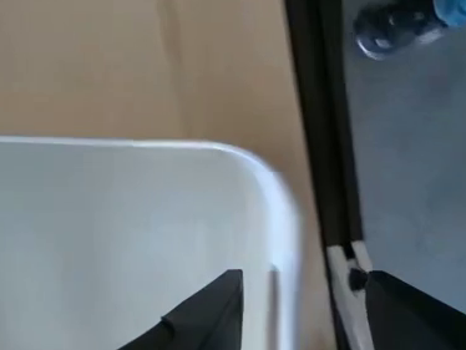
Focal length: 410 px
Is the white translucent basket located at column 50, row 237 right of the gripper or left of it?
Left.

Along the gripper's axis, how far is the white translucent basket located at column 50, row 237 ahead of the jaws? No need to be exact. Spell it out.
Seven centimetres.

